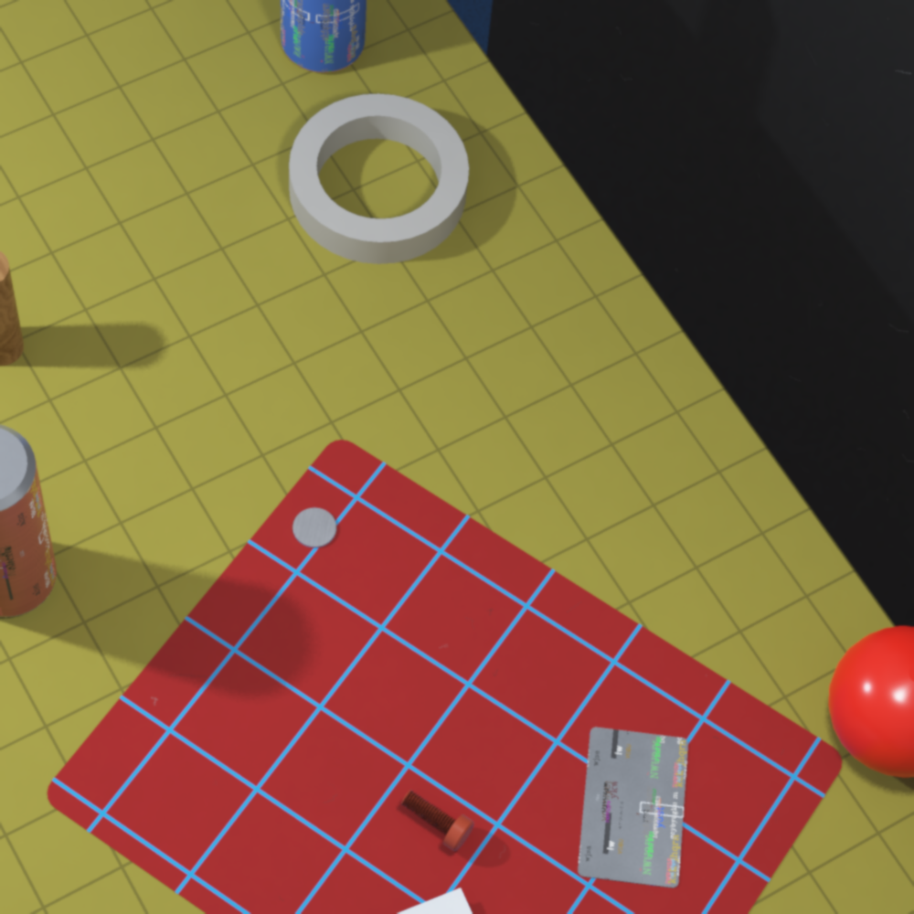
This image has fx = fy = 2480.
**closer one? pixel (327, 173) / pixel (519, 85)**
Going with pixel (327, 173).

**If you stretched a string from the coin at (314, 527) straight to pixel (327, 173), how long would it be?**
Somewhere around 0.25 m.

**The card at (633, 807) or pixel (99, 54), farther from camera?**
The farther one is pixel (99, 54).

